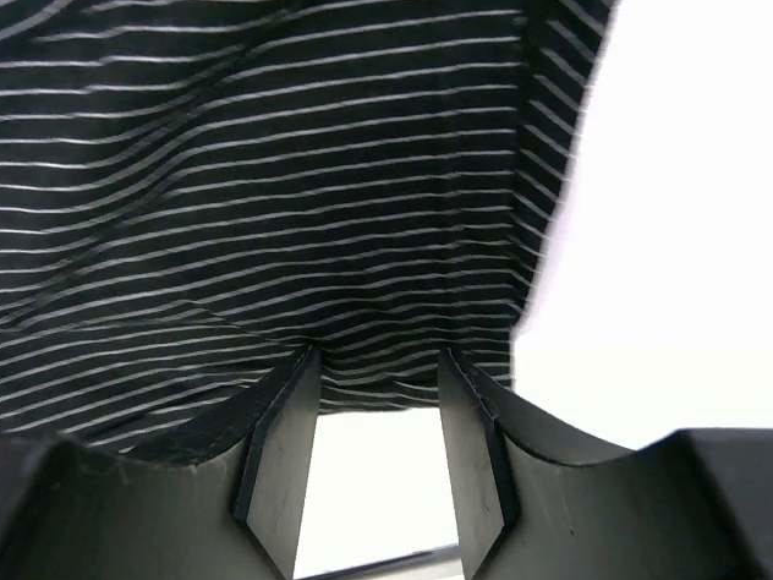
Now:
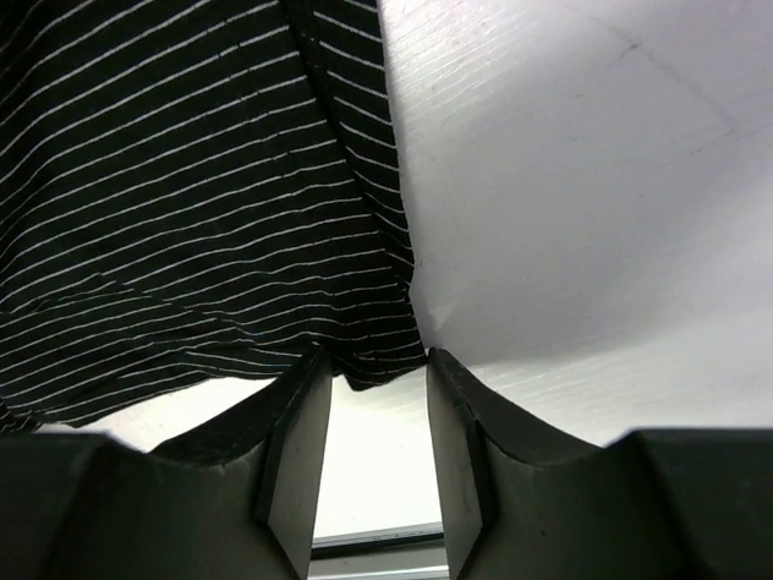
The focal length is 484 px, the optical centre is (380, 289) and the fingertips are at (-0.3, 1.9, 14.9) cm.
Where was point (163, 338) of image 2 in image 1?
[221, 370]
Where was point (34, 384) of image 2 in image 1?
[31, 422]
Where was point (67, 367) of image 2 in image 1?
[81, 401]
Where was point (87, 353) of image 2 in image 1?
[111, 383]
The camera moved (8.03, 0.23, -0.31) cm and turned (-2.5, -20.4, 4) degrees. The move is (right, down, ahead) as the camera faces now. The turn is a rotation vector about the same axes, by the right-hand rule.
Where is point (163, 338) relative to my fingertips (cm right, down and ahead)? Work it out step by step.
In image 1: (221, 370)
Lens distortion: small
With the camera's turn undone = (221, 370) rotated by (2.5, 20.4, -4) degrees = (404, 349)
Shift in x = 404 − 163 = 241 px
Pixels from centre = 404 − 380 = 24 px
Depth = (focal length × move right − pixels from centre × move ahead) ÷ shift = (484 × 8.03 − 24 × (-0.31)) ÷ 241 = (3886.52 − (-7.44)) ÷ 241 = 3893.96 ÷ 241 = 16.2 cm
Right of the camera = (x − centre x) × depth ÷ focal length = (163 − 380) × 16.2 ÷ 484 = -7.3 cm
Down from the camera = (y − centre y) × depth ÷ focal length = (338 − 289) × 16.2 ÷ 484 = 1.6 cm
Offset = (right, down, depth) − fingertips = (-7.3, 1.6, 16.2) − (-0.3, 1.9, 14.9) = (-7.0, -0.3, 1.3) cm
Is that point where the fingertips would close? no
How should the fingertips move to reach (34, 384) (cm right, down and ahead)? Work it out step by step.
In image 1: (31, 422)
Lens distortion: small
With the camera's turn undone = (31, 422) rotated by (2.5, 20.4, -4) degrees = (256, 395)
Shift in x = 256 − 34 = 222 px
Pixels from centre = 256 − 380 = -124 px
Depth = (focal length × move right − pixels from centre × move ahead) ÷ shift = (484 × 8.03 − (-124) × (-0.31)) ÷ 222 = (3886.52 − 38.44) ÷ 222 = 3848.08 ÷ 222 = 17.3 cm
Right of the camera ≈ -12.6 cm
Down from the camera ≈ 3.5 cm
Offset = (right, down, depth) − fingertips = (-12.6, 3.5, 17.3) − (-0.3, 1.9, 14.9) = (-12.3, 1.6, 2.4) cm
Is that point where the fingertips would close? no
